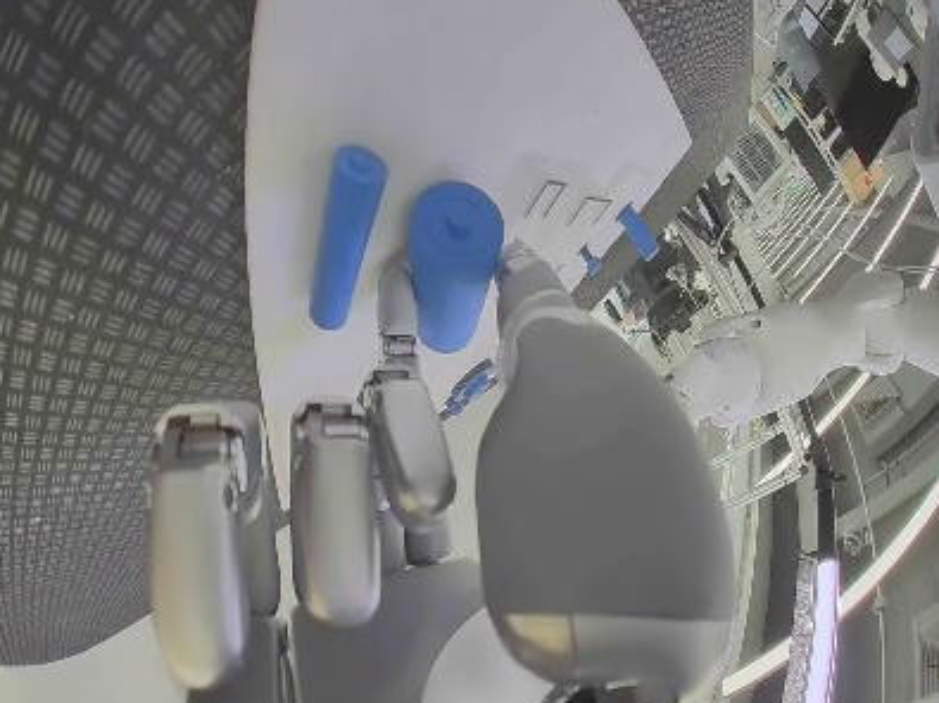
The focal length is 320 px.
The segment joining the board @ (445, 20) and the thinner blue rod @ (350, 233) has a length of 52 mm.
Taking its longest dimension, the thinner blue rod @ (350, 233) measures about 49 mm.
